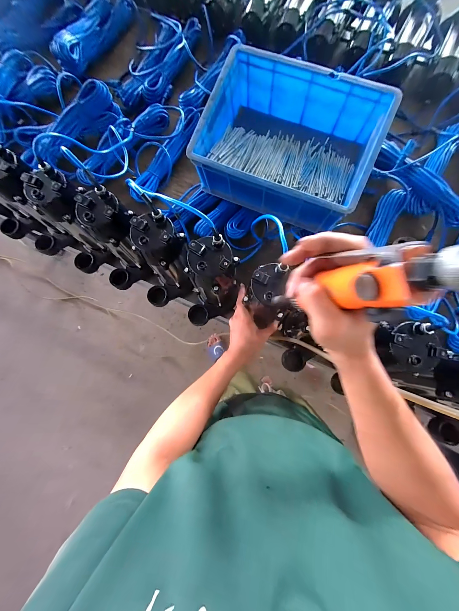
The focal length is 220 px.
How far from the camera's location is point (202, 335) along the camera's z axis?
4.813ft

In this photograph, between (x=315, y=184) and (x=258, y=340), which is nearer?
(x=258, y=340)

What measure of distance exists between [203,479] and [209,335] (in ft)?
3.878

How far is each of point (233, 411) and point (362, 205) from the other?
757mm

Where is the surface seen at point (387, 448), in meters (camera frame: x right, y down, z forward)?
(0.179, 0.163, 0.256)

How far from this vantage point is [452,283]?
110mm

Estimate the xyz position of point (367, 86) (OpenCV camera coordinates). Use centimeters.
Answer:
(30.9, -49.0, 50.4)

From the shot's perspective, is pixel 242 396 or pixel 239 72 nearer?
pixel 242 396

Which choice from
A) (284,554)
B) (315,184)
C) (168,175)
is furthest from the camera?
(168,175)

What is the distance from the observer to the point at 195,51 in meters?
0.835

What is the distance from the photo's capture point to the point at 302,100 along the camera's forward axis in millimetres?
591

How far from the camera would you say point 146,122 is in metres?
0.717

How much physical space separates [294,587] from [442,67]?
125.3 centimetres

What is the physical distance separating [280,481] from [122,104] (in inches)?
44.63

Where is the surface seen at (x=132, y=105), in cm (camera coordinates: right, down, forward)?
(-34.4, -70.9, 79.4)

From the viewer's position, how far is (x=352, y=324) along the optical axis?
191 mm

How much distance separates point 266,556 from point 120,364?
1.524 metres

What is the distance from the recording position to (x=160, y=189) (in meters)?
0.715

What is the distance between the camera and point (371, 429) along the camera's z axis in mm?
265

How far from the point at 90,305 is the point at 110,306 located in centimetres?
22.6

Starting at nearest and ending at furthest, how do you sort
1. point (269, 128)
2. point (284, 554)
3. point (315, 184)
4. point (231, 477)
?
point (284, 554) → point (231, 477) → point (315, 184) → point (269, 128)

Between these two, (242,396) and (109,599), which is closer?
(109,599)

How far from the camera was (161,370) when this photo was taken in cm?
149.4
